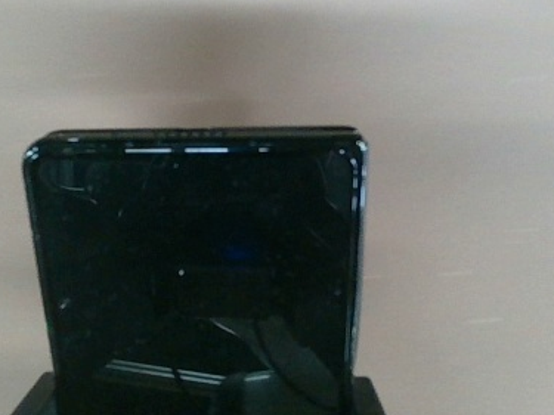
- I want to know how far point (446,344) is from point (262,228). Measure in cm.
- Approximately 16cm.
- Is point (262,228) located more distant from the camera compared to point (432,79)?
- No.
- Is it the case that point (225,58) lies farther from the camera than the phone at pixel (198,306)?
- Yes.
